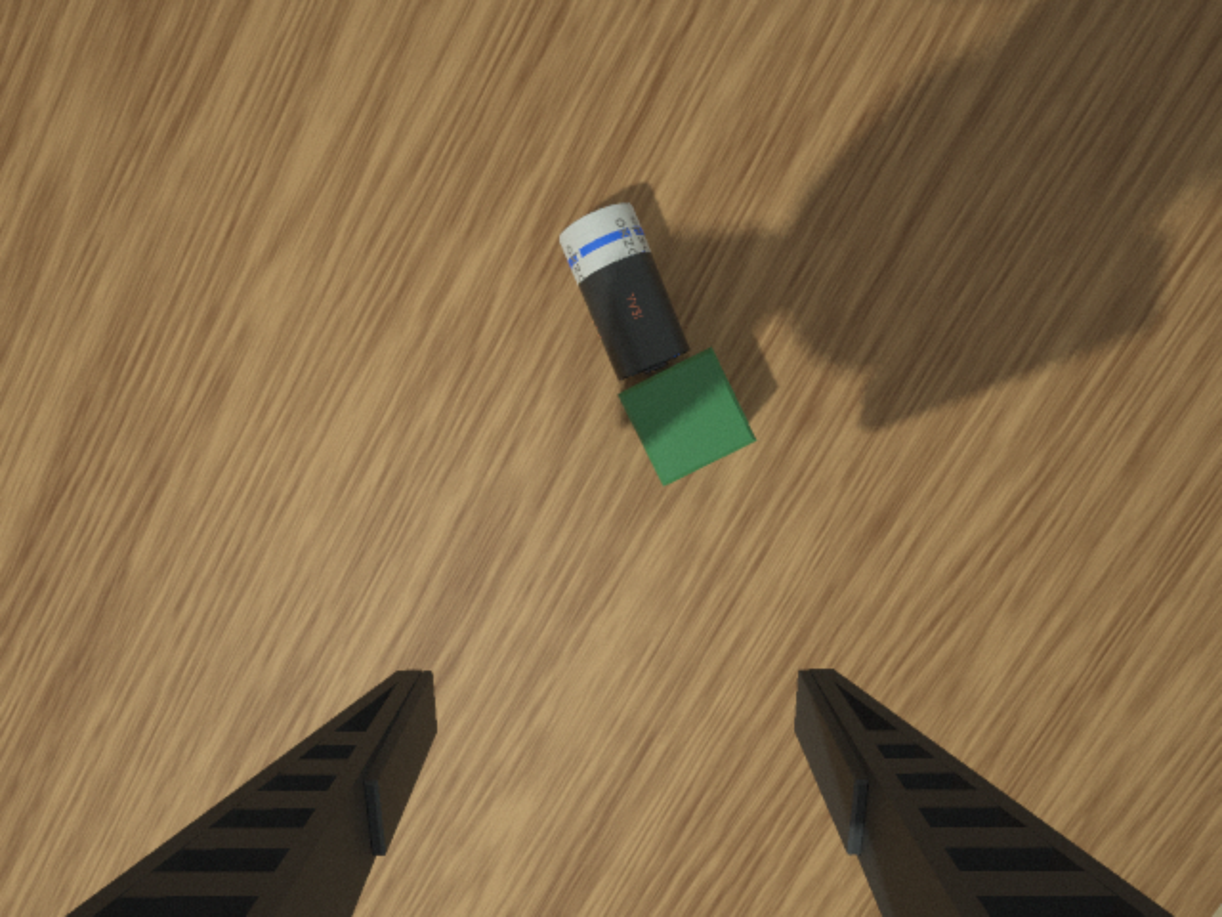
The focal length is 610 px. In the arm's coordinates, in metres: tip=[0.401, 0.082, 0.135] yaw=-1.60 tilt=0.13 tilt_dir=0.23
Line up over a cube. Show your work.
Cube: at (688, 417)
Going straight down, the gripper lands at: (623, 556)
Error right in the picture ≈ 0.019 m
Error up in the picture ≈ 0.053 m
Picture right, in the arm's axes = (cos(yaw), sin(yaw)) = (cos(-1.60), sin(-1.60)) = (-0.029, -1.000)
Picture up, in the arm's axes = (-sin(yaw), cos(yaw)) = (1.000, -0.029)
Move = error right × picture right + error up × picture up = 0.019 × (-0.029, -1.000) + 0.053 × (1.000, -0.029) = (0.052, -0.021) m
Target = tip + move = (0.401, 0.082) + (0.052, -0.021) = (0.453, 0.061) m
Length of the move = √(0.052² + (-0.021)²) = 0.056 m
Lined up before moving (within 0.02 m)? 0.056 ≥ 0.02, so no
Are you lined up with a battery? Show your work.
Battery: at (623, 291)
Going straight down, the gripper lands at: (623, 556)
Error right in the picture ≈ 0.000 m
Error up in the picture ≈ 0.091 m
Picture right, in the arm's axes = (cos(yaw), sin(yaw)) = (cos(-1.60), sin(-1.60)) = (-0.029, -1.000)
Picture up, in the arm's axes = (-sin(yaw), cos(yaw)) = (1.000, -0.029)
Move = error right × picture right + error up × picture up = 0.000 × (-0.029, -1.000) + 0.091 × (1.000, -0.029) = (0.091, -0.003) m
Target = tip + move = (0.401, 0.082) + (0.091, -0.003) = (0.492, 0.079) m
Length of the move = √(0.091² + (-0.003)²) = 0.091 m
Lined up (within 0.02 m)? 0.091 ≥ 0.02, so no
